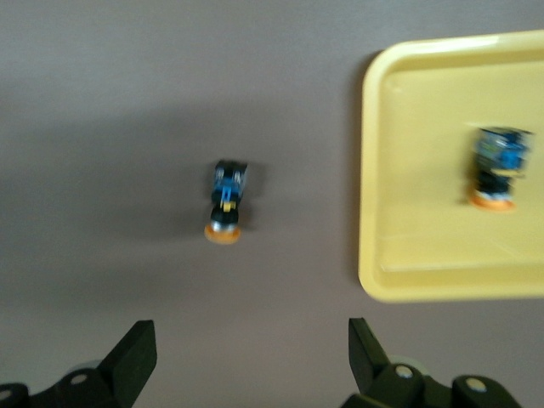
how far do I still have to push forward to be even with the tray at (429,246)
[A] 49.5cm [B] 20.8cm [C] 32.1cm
[B]
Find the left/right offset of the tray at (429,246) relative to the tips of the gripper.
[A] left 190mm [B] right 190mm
[B]
